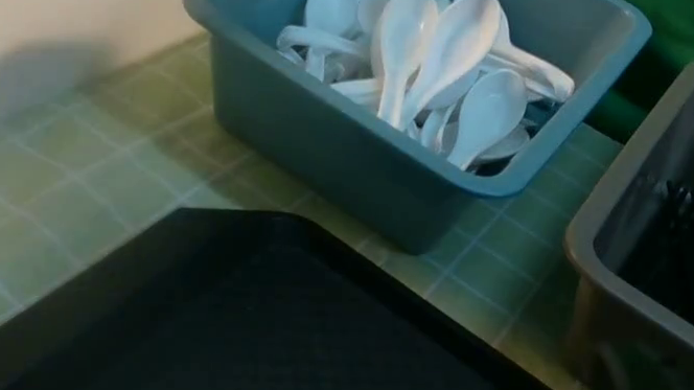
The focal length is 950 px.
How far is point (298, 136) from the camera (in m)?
0.57
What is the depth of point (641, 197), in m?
0.63
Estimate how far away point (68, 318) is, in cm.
43.4
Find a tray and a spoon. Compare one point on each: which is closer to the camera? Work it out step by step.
Tray: at (232, 382), depth ≈ 46.8 cm
Spoon: at (492, 110), depth ≈ 64.4 cm
Compare the depths: 46.8 < 64.4
Closer to the camera: tray
